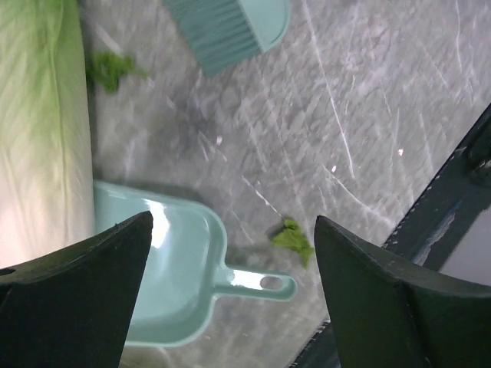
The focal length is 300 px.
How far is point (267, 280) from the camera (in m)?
0.317
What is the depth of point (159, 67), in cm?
26.6
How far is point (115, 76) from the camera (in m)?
0.244
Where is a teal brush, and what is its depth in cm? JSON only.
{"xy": [225, 32], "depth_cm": 28.3}
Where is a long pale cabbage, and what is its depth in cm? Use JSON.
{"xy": [47, 197], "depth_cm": 19.0}
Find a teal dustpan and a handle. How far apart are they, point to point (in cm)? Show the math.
Teal dustpan: at (186, 275), depth: about 30.2 cm
Handle: at (238, 281), depth: about 28.9 cm
Offset across the image: about 5.2 cm
Depth offset = 30.2 - 28.9 = 1.3 cm
Distance = sqrt(offset across the image^2 + depth offset^2) = sqrt(5.2^2 + 1.3^2) = 5.4 cm
